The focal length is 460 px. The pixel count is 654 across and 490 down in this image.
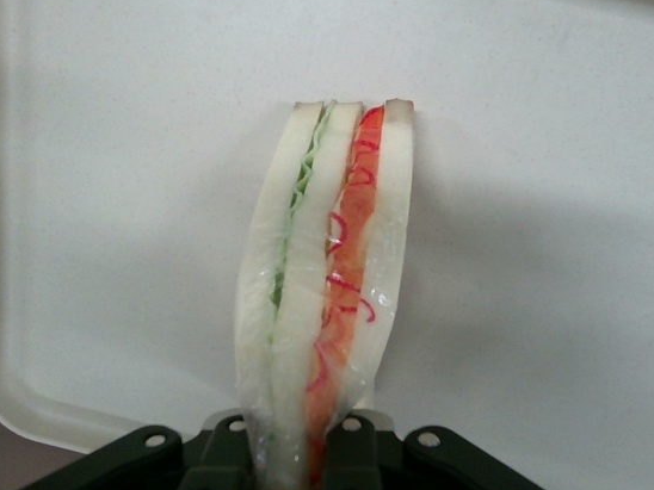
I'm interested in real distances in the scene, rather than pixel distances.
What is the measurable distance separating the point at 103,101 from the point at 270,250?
0.118 m

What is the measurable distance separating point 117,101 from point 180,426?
0.543 feet

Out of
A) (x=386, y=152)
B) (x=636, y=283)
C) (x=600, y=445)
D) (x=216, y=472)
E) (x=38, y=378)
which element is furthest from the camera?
(x=38, y=378)

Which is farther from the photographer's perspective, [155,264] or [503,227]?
[155,264]

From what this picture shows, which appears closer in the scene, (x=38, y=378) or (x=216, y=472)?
(x=216, y=472)

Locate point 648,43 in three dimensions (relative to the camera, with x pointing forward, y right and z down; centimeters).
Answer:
(16.9, 12.2, -7.6)

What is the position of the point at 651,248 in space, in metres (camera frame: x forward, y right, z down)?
(0.190, 0.138, 0.002)

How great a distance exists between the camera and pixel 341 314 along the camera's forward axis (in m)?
0.136

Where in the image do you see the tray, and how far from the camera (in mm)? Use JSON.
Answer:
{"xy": [555, 187], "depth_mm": 188}

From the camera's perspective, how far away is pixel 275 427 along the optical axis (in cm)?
12.4

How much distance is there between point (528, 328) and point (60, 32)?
24.0 cm

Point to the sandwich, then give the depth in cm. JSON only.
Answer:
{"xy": [322, 271], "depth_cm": 14.1}

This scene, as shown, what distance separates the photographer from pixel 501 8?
172 millimetres

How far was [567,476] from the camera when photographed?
0.227 m

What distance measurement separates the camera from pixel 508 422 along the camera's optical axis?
222mm

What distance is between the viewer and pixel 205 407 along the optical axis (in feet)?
0.797

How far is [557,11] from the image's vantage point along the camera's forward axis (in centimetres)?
17.0

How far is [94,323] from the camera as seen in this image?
0.778ft

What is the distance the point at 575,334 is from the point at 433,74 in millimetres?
131
